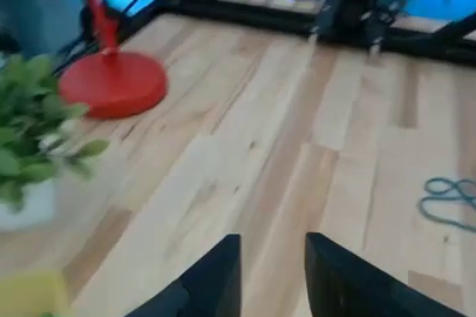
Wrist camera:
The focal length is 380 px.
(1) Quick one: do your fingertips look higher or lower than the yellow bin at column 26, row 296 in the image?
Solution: higher
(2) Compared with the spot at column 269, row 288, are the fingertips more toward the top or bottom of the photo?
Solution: top
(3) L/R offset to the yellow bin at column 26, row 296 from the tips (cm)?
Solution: left by 16.2
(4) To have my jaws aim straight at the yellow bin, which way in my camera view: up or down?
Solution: down
